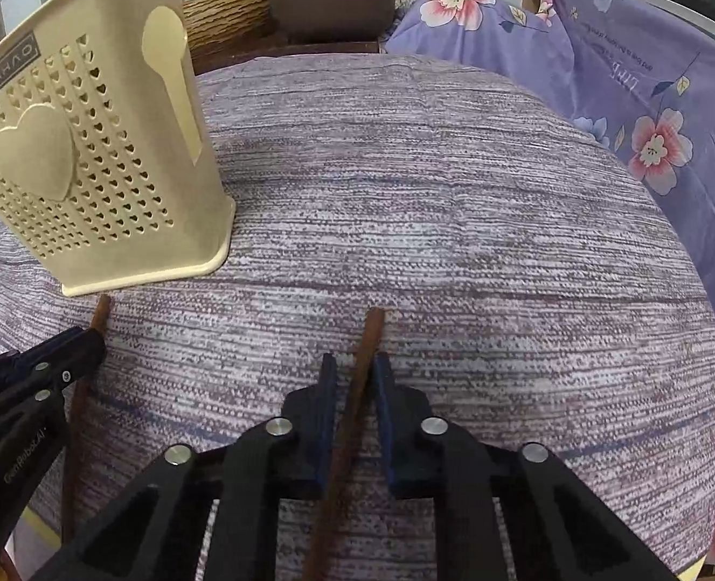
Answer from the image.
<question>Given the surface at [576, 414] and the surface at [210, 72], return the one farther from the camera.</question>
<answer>The surface at [210, 72].</answer>
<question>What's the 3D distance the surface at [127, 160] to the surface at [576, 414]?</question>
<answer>212 mm.</answer>
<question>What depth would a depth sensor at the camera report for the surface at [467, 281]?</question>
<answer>152 mm.</answer>
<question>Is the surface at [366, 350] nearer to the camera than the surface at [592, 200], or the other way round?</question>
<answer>The surface at [366, 350].</answer>
